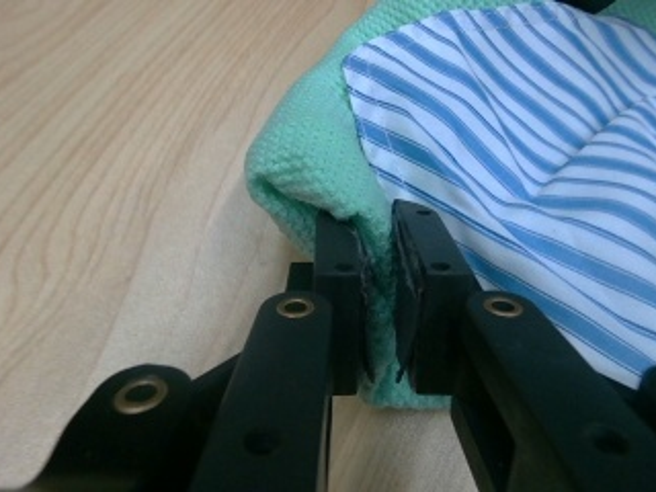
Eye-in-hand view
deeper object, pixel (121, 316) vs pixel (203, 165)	pixel (203, 165)
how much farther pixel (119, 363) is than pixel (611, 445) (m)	0.066
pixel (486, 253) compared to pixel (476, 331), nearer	pixel (476, 331)
